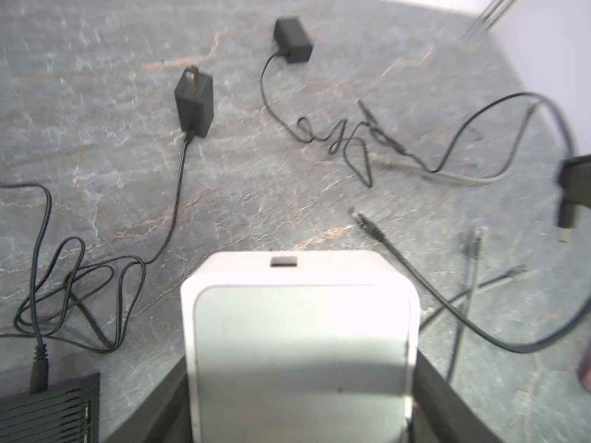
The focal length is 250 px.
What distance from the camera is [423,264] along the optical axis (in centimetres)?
29.5

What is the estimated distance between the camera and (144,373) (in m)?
0.192

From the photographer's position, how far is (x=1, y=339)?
176 mm

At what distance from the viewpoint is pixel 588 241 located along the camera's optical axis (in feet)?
1.319

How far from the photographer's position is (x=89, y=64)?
0.259m

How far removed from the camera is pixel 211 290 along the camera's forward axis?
0.070 m

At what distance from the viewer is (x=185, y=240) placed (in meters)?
0.229

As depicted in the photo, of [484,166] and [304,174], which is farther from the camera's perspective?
[484,166]

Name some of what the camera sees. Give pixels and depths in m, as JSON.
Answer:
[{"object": "small port", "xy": [283, 261], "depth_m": 0.082}]

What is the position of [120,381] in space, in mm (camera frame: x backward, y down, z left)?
(-186, 110, 129)

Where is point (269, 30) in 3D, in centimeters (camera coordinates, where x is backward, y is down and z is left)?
(-35.2, -25.5, 3.7)

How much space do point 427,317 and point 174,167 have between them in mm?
304

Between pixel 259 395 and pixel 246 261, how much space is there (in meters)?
0.037

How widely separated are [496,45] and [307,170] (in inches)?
23.11

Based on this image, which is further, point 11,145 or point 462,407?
point 11,145

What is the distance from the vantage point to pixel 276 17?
365 millimetres

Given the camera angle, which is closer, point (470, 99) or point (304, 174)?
point (304, 174)

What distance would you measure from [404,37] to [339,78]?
19.7 cm
